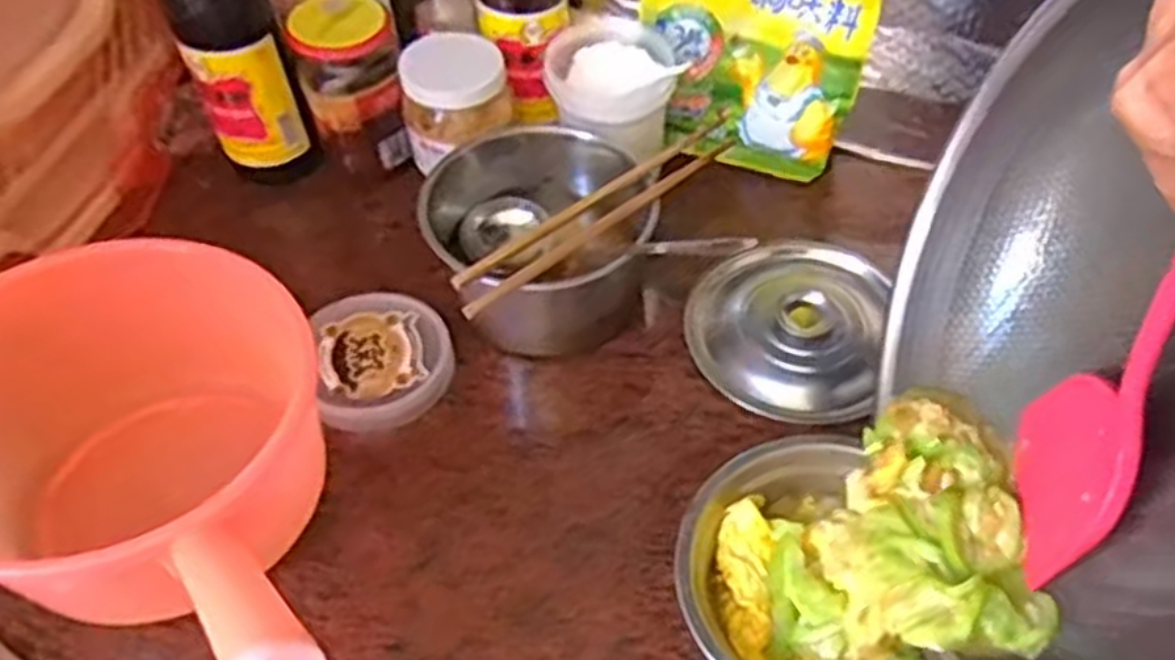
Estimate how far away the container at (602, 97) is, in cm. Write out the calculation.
Endpoints: (633, 20), (633, 160)
Physical size: about 11.0 cm
Size in pixels = 160 - 20 = 140 px
Focal length: about 960 px
Depth = focal length * physical size / size in pixels = 960 * 11.0 / 140 = 75.4 cm
